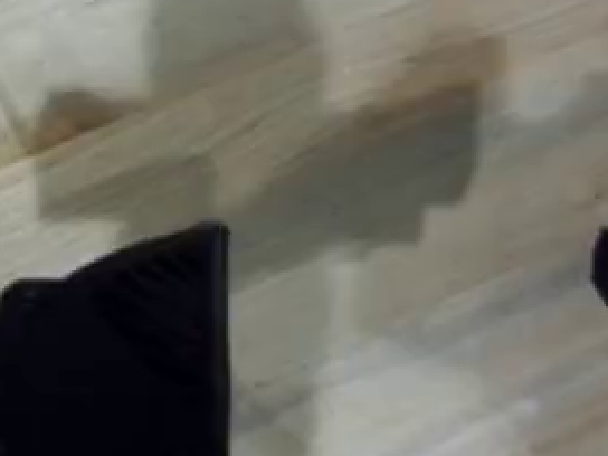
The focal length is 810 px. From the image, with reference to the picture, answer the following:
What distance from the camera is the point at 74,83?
1.072 feet

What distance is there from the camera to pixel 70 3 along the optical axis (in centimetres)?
31.8

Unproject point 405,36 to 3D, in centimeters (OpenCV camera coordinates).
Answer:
(4.4, -8.4, 35.9)

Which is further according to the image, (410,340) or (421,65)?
(410,340)

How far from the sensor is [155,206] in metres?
0.35

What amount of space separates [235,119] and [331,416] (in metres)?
0.15

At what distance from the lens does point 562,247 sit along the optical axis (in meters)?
0.41

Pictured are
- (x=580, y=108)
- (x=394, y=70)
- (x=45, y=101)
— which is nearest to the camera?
(x=45, y=101)

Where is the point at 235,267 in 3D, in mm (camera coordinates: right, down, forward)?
(-31, 17, 365)

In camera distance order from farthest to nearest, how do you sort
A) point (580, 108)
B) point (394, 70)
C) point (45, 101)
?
point (580, 108), point (394, 70), point (45, 101)

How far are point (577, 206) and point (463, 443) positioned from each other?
130 millimetres

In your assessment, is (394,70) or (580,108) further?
(580,108)

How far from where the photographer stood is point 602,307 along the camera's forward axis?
422 mm

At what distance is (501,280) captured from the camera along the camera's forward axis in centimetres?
40.3

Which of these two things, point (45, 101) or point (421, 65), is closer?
point (45, 101)

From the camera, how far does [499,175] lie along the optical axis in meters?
0.39

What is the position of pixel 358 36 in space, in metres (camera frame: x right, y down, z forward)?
(0.023, -0.083, 0.354)

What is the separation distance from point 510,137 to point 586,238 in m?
0.07

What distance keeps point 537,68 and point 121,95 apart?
18.9 centimetres

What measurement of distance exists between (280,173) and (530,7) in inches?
5.29

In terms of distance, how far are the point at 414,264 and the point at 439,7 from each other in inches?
4.62

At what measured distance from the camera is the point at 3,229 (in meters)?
0.33

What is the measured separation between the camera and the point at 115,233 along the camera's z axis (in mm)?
347
